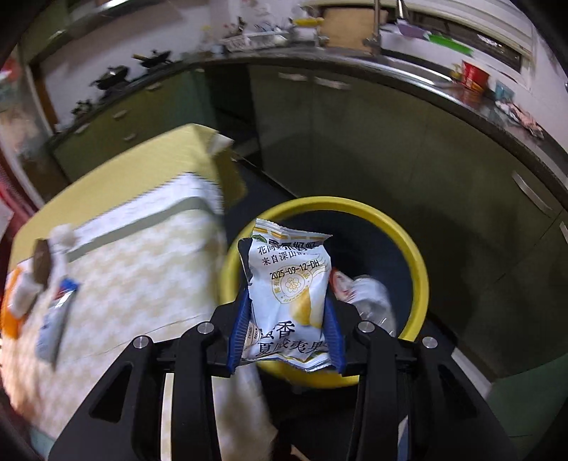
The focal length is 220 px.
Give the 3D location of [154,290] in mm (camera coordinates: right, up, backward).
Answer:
(-118, -52, -173)

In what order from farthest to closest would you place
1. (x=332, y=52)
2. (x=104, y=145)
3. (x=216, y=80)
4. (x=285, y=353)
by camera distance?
(x=104, y=145) > (x=216, y=80) > (x=332, y=52) > (x=285, y=353)

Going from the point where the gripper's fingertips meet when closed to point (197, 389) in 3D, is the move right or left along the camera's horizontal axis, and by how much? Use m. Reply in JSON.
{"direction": "left", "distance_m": 0.025}

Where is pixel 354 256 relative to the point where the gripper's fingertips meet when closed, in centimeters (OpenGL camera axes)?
(10.6, 0.3, -18.4)

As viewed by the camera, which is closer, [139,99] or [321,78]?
[321,78]

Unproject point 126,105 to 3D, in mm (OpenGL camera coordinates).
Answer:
(-1139, 945, -1085)

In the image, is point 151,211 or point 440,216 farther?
point 440,216

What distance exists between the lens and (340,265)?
0.33 m

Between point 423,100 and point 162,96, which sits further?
point 162,96

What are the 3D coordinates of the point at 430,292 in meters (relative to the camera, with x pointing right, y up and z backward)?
(0.556, -0.220, -0.665)

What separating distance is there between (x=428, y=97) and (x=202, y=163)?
1.591ft

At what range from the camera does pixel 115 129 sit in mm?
1137

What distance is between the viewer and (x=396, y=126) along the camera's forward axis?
1.497 ft

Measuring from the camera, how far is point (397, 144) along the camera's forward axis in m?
0.49

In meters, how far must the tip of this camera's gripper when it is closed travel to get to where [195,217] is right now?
0.15

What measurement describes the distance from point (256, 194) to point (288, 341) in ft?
4.05

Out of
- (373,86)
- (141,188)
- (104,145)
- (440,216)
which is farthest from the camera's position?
(104,145)

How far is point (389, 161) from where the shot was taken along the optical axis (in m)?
0.55

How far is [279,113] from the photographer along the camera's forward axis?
819mm

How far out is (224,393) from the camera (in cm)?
12.5

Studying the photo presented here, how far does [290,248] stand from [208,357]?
0.219 feet

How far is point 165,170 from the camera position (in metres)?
0.28

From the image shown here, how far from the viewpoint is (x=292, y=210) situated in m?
0.28

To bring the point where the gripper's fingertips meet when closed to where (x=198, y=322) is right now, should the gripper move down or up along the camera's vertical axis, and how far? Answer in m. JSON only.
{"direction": "down", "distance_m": 0.034}

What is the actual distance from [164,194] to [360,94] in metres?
0.54

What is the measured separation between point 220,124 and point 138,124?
672mm
